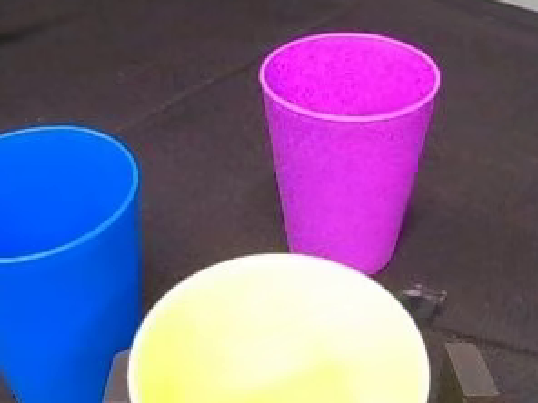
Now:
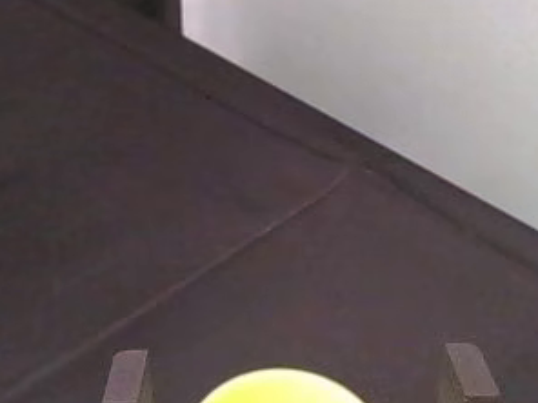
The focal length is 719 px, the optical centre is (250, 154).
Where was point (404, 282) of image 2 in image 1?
[433, 53]
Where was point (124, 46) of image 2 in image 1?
out of view
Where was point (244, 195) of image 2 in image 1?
[279, 11]
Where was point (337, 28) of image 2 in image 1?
out of view
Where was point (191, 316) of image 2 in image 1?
[244, 86]
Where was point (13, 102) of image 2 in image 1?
out of view
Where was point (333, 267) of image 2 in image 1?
hidden
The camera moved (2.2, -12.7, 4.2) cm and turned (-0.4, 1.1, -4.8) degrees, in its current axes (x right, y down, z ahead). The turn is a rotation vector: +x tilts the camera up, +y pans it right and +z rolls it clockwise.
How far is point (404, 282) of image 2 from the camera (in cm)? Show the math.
In image 1: (433, 53)
Lens distortion: small
Without the rotation = (433, 53) rotated by (0.4, -1.1, 4.8) degrees = (427, 63)
Disparity in y = 63 - 282 = -219 px
Pixels from centre = 63 - 154 = -91 px
Depth = (focal length × move down - pixels from centre × move ahead) / disparity = (719 × (-12.7) - (-91) × 4.2) / (-219) = (-9131.3 - (-382.2)) / (-219) = -8749.1 / (-219) = 40.0 cm
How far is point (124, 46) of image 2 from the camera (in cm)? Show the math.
In image 1: out of view, so can't triangulate
Depth ≈ 61.4 cm
